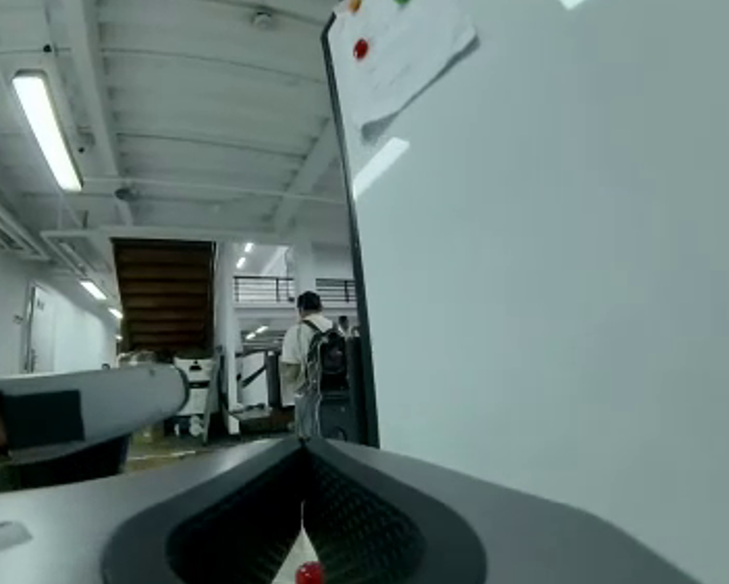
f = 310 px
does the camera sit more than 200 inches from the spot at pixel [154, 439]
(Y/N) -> N.
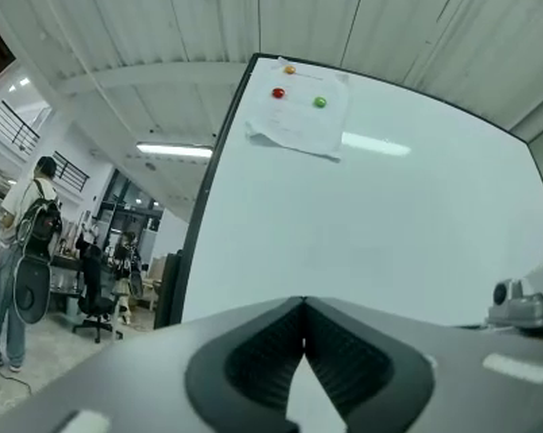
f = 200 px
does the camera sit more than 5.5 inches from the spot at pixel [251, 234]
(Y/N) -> Y.
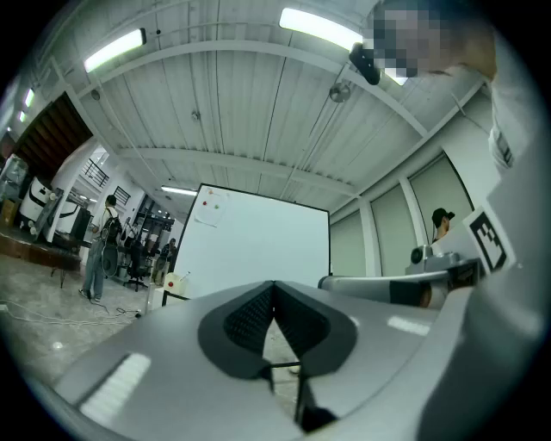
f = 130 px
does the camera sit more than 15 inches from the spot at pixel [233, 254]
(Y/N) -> Y.
